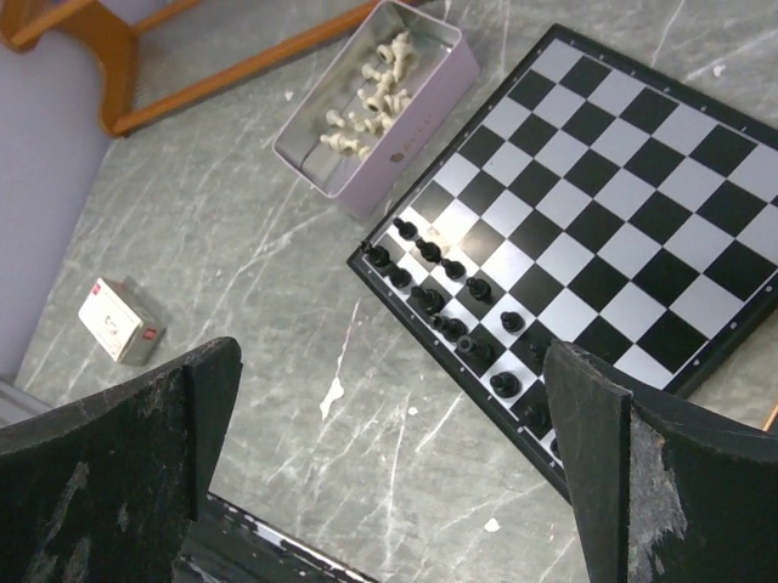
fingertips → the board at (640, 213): 30.0 centimetres
